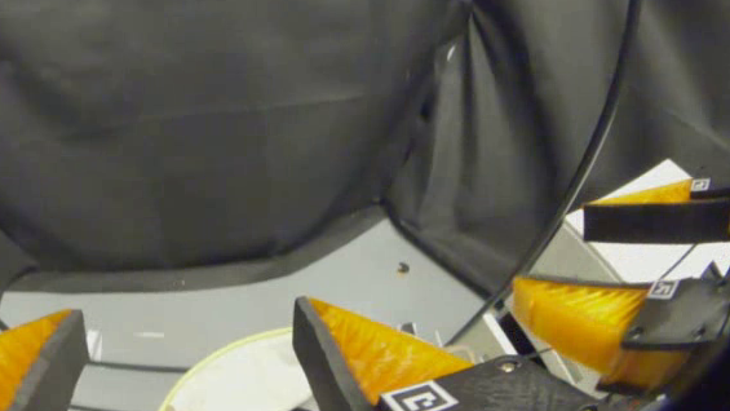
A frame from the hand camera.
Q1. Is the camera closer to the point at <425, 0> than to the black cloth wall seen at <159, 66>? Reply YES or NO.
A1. NO.

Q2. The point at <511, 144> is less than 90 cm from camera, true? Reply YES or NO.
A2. NO.

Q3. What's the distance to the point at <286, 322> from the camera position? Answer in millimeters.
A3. 1042 mm, roughly.

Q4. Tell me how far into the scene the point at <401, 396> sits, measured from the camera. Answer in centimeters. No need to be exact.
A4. Looks like 10 cm.

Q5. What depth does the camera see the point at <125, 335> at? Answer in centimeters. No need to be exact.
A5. Somewhere near 90 cm.

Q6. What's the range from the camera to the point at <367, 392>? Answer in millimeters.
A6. 112 mm.

